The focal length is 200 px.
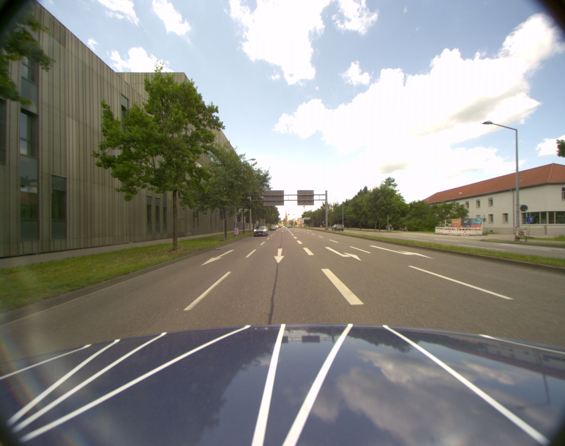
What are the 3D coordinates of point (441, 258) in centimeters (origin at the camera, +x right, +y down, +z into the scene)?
(660, 140, 828)

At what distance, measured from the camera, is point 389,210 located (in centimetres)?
3830

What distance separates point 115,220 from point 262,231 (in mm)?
15432

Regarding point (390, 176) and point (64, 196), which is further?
point (390, 176)

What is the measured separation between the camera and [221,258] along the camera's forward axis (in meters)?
10.4

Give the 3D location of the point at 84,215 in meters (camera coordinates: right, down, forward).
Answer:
(-13.04, -0.60, 12.97)

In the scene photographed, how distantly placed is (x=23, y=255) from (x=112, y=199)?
20.3 feet

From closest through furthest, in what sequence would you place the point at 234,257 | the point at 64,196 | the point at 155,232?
the point at 234,257 < the point at 64,196 < the point at 155,232

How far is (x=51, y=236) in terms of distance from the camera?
36.5 ft

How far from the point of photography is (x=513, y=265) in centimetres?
627

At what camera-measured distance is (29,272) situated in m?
7.11

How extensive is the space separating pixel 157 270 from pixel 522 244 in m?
24.3

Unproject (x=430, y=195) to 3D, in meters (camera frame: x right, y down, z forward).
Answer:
(51.81, -10.63, 70.09)

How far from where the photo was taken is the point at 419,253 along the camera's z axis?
9.66m

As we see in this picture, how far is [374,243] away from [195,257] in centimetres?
1215

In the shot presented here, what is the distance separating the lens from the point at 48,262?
9152 mm

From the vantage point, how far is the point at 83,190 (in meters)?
13.0

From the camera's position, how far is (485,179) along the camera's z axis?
50084mm

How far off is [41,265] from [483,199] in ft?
211

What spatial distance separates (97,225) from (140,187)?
26.8ft

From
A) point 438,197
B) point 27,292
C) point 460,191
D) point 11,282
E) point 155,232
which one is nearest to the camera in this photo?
point 27,292
